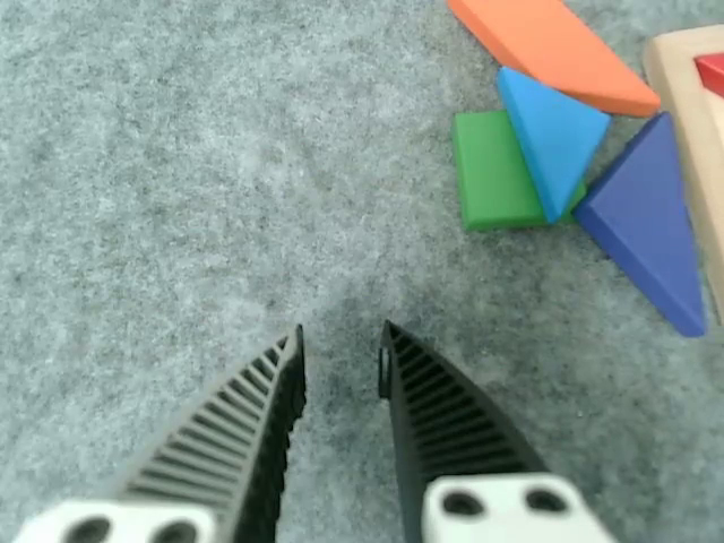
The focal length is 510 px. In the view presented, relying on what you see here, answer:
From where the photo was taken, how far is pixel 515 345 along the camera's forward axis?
0.14 meters

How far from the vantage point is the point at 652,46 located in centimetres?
15.7

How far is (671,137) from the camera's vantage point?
146mm

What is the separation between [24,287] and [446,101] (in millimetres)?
141

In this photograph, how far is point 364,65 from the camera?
0.539 ft

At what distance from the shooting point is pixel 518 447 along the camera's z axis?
0.09m

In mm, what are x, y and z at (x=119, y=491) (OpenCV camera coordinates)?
(-38, 33, 80)

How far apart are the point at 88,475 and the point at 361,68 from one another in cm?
14.5

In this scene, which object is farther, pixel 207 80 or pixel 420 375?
pixel 207 80

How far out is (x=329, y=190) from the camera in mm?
155

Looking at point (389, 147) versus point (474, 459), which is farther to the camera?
point (389, 147)

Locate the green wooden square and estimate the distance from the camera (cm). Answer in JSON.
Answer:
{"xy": [492, 170], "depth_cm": 14.3}

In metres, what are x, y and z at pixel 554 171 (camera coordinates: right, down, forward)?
(0.051, -0.029, 0.134)

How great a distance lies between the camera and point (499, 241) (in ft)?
0.49

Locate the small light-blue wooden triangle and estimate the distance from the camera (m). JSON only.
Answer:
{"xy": [554, 136], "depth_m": 0.137}

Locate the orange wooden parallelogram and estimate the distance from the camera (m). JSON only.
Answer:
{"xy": [554, 51], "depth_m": 0.147}

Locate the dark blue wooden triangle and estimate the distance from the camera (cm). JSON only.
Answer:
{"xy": [645, 216], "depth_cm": 14.1}

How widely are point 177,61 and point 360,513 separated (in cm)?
15.0

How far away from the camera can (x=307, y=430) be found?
0.459ft

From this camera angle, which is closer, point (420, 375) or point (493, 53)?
point (420, 375)

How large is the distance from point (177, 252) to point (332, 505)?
0.09 metres
